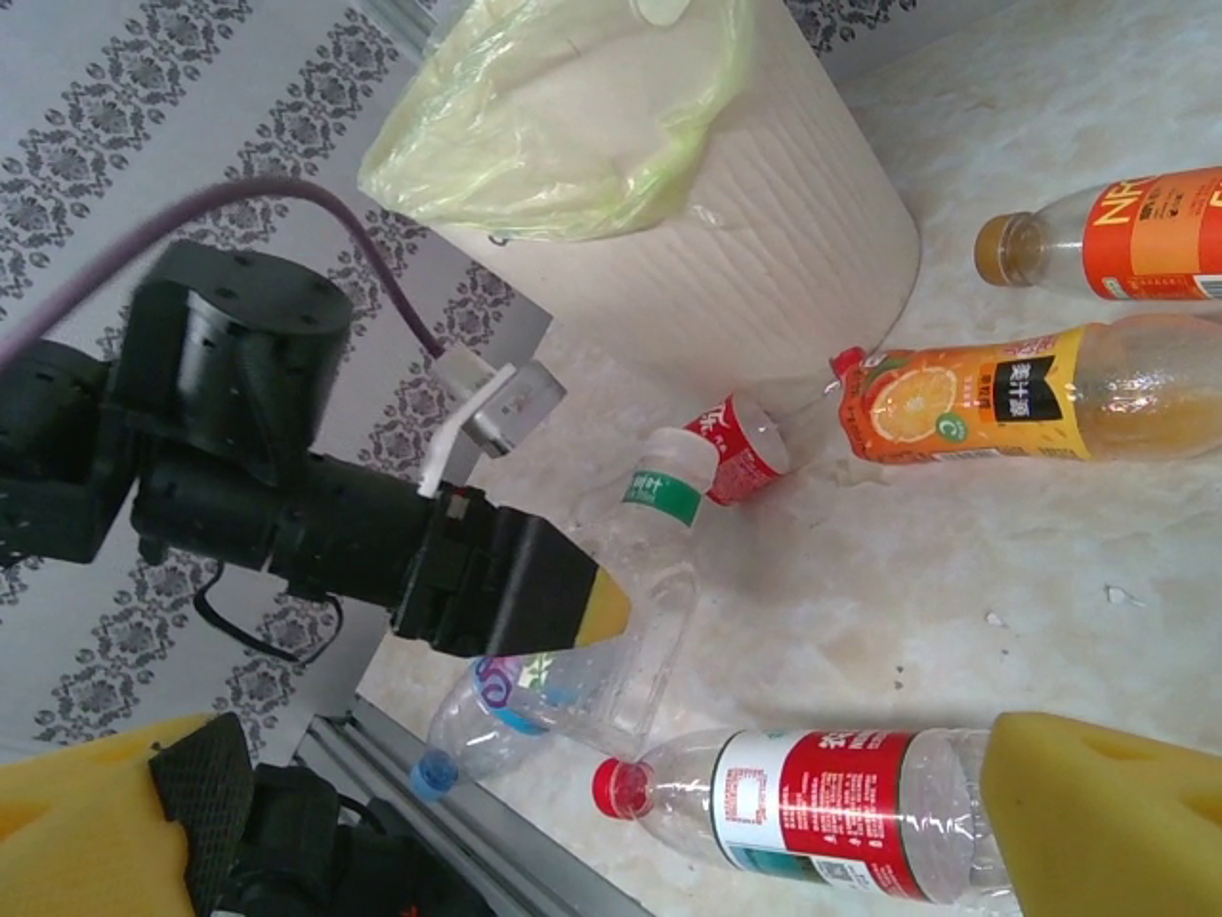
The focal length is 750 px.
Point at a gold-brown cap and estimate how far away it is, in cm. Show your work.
Position in the image: (995, 234)
Endpoints: (999, 217), (1001, 286)
Size in pixels = √((1001 - 999)² + (286 - 217)²) = 69 px
Real size ≈ 3.8 cm
Depth = focal length · real size / size in pixels = 750 · 3.8 / 69 = 41.3 cm
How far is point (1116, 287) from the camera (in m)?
0.36
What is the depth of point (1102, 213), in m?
0.35
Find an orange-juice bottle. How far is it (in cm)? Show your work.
Position in the image: (1135, 237)
Endpoints: (1098, 188), (1098, 297)
Size in pixels = 297 - 188 = 109 px
Real size ≈ 5.2 cm
Depth = focal length · real size / size in pixels = 750 · 5.2 / 109 = 35.8 cm
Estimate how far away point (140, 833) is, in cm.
7.4
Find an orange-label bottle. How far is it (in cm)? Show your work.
Position in the image: (999, 400)
Endpoints: (842, 401), (1071, 393)
Size in pixels = √((1071 - 842)² + (401 - 393)²) = 229 px
Real size ≈ 11.4 cm
Depth = focal length · real size / size in pixels = 750 · 11.4 / 229 = 37.3 cm
